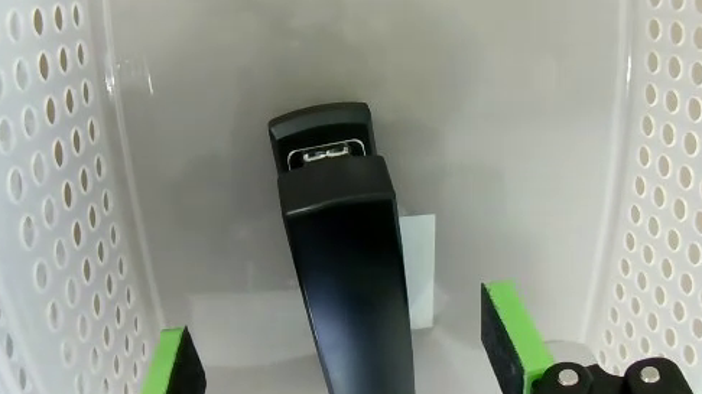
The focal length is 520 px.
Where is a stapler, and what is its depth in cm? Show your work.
Pixel: (344, 296)
Opposite edges: (298, 281), (404, 263)
Apparent span = sqrt((404 - 298)**2 + (281 - 263)**2) = 108 px
Actual span ~ 2.9 cm
Depth = focal length * actual span / apparent span = 520 * 2.9 / 108 = 14.0 cm
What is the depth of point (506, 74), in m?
0.18
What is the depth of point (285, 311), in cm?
19.2
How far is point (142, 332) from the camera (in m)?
0.18
